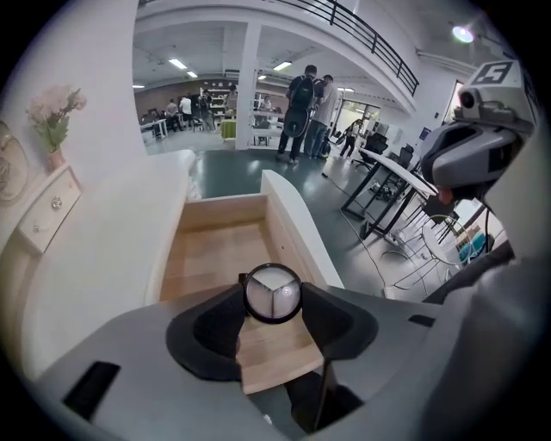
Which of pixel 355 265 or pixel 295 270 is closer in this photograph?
pixel 295 270

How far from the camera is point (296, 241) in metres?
0.199

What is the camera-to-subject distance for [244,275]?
8.58 inches

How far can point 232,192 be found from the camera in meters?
1.464

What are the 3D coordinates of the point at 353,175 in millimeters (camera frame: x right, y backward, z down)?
(1723, -2444, -974)

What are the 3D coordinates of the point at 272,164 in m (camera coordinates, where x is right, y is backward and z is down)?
(-0.013, -2.173, -0.996)

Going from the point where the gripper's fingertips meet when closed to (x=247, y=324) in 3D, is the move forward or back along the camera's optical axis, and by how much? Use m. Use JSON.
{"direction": "forward", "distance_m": 0.065}

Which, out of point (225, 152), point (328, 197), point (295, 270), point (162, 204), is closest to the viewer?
point (162, 204)

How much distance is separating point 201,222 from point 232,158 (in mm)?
2266

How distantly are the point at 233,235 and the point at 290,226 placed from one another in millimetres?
143

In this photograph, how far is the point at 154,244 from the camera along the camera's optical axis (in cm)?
10.9

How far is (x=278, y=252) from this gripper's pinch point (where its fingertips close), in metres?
0.154

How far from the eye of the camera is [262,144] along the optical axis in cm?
296.4

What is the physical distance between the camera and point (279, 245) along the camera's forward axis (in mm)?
256

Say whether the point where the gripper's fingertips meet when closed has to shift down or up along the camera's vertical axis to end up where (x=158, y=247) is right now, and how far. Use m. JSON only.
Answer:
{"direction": "up", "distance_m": 0.024}

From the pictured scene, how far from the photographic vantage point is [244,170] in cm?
189.5

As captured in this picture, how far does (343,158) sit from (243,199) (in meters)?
3.953

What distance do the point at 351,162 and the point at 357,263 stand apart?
332.6 cm

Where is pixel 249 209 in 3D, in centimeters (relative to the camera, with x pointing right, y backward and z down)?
(-5.6, -30.0, -2.5)

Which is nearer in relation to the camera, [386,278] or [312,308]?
[312,308]

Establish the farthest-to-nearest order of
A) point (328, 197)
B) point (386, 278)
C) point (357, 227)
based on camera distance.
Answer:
point (328, 197) → point (357, 227) → point (386, 278)

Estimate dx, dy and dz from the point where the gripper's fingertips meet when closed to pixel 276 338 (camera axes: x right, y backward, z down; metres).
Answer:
(-0.002, -0.056, 0.138)

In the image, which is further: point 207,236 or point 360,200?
point 360,200

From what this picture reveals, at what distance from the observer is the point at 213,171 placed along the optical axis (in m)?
1.761

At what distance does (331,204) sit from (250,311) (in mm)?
1669

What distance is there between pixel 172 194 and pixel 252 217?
0.186 metres

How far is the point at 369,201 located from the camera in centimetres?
152.6
